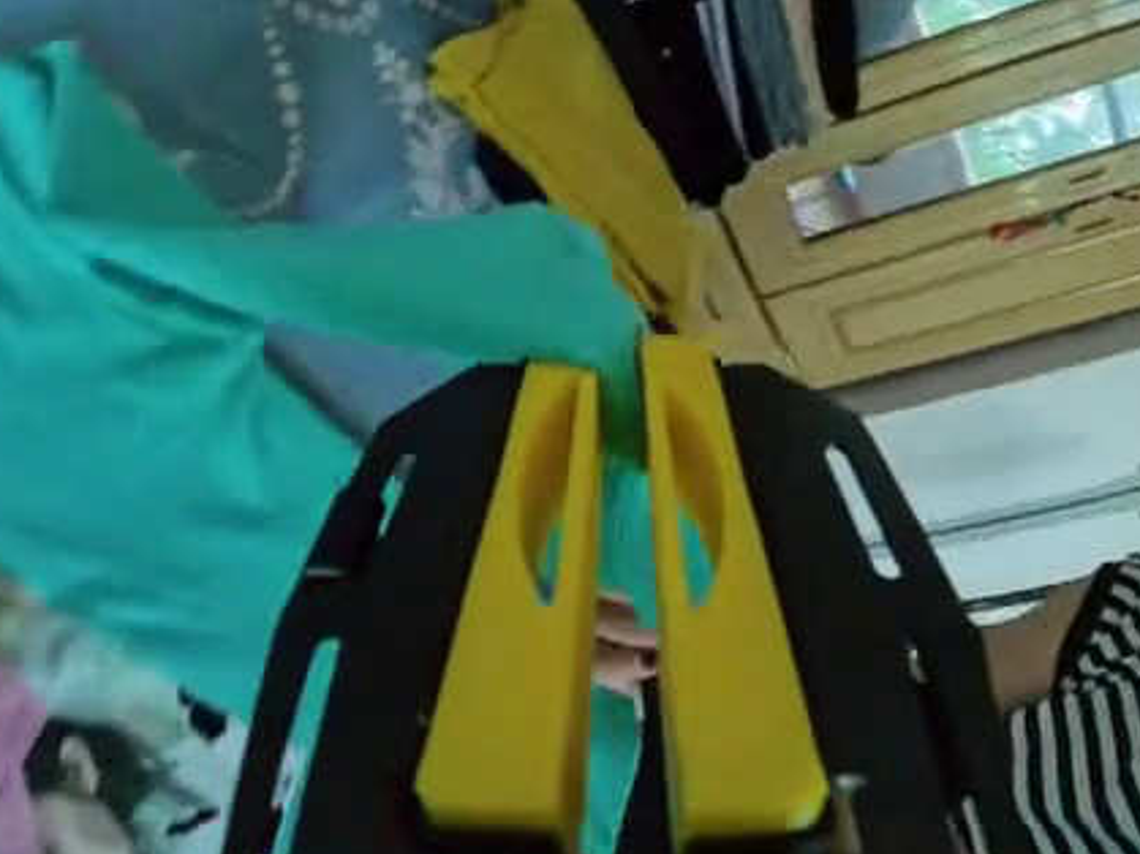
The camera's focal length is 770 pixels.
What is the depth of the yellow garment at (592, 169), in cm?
106.2
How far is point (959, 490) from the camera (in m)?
2.70
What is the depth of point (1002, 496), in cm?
266.8
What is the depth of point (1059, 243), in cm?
214.5
